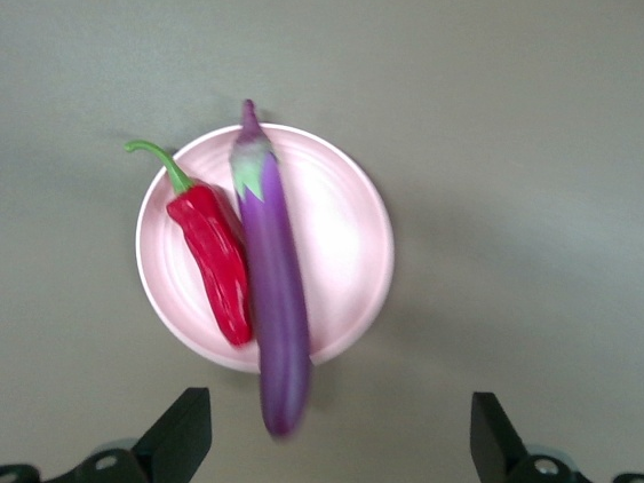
the long glossy purple eggplant at pixel (276, 279) left-right offset from the fingertips = left 2.3 inches
the pink plate at pixel (341, 228) left-right offset from the fingertips = left 0.6 inches
vertical aim offset for the long glossy purple eggplant at pixel (276, 279), gripper frame = up 1.0 inches
fingertip advance needed to reach the pink plate at pixel (341, 228) = 8.6 inches
Aim at the pink plate at pixel (341, 228) image vertical direction = up
